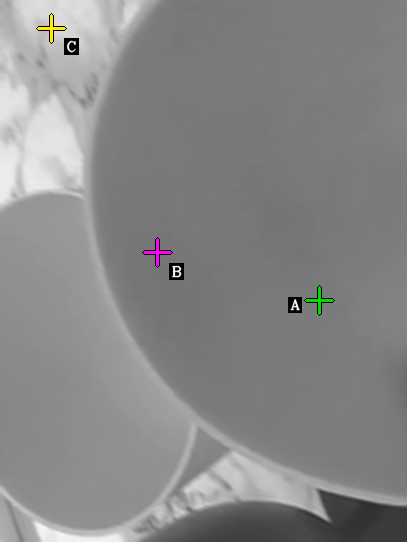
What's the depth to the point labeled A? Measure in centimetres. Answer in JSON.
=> {"result_cm": 14.0}
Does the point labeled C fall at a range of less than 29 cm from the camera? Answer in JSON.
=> {"result": false}
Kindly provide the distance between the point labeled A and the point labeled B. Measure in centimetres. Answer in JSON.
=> {"result_cm": 3.0}
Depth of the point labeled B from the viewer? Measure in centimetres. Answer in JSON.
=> {"result_cm": 12.8}
